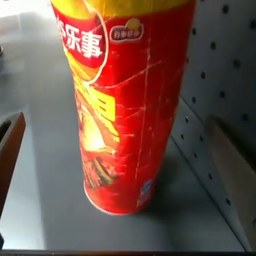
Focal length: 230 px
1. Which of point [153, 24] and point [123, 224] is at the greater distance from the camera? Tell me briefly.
Point [123, 224] is the farther one.
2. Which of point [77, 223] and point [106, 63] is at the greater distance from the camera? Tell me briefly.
Point [77, 223] is the farther one.
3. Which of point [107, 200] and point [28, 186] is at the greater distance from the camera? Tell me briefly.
Point [28, 186] is the farther one.
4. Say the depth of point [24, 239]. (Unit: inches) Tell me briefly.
About 7.9 inches.
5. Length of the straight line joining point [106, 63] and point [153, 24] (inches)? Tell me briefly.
Best guess: 0.9 inches.
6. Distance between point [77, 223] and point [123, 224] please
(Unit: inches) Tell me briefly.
Just about 1.7 inches.
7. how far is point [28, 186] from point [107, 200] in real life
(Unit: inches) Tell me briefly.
Around 4.0 inches, point to point.
